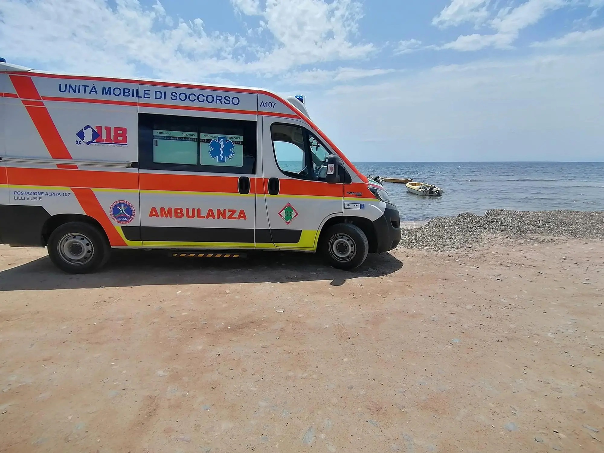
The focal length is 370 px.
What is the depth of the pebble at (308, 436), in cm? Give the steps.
Endpoints: (312, 426), (306, 444)
Actual size ≈ 12.3 cm
Size in the image = √((312 − 306)² + (444 − 426)²) = 19 px
Depth = focal length × actual size ÷ size in the image = 370 × 12.3 ÷ 19 = 239.5 cm
